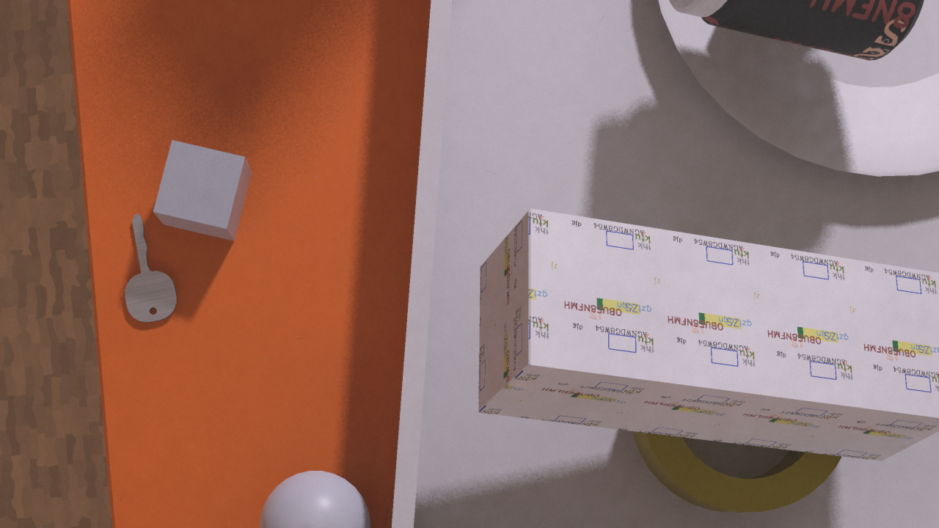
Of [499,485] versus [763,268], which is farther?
[499,485]

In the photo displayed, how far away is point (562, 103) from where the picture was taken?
37.14 inches

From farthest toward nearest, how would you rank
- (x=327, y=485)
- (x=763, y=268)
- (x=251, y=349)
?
1. (x=251, y=349)
2. (x=327, y=485)
3. (x=763, y=268)

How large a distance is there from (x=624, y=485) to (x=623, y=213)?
0.15 m

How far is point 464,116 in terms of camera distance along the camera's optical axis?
0.94 m

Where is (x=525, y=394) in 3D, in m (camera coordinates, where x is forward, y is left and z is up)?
(0.776, -0.025, -0.059)

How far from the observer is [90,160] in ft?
3.06

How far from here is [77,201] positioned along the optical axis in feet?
5.13

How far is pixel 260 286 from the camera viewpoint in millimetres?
926

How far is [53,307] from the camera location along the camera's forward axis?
1.55 metres

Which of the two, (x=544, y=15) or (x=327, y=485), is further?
(x=544, y=15)

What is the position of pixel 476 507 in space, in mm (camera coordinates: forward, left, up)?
(909, -4, -130)

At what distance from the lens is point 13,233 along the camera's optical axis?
61.34 inches

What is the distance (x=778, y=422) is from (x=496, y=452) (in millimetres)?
171

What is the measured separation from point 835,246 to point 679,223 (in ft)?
0.28

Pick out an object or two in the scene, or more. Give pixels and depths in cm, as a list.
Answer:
- cube (202, 190): 89.3 cm

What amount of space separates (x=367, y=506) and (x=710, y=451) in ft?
0.61

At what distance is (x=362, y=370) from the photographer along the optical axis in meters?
0.92
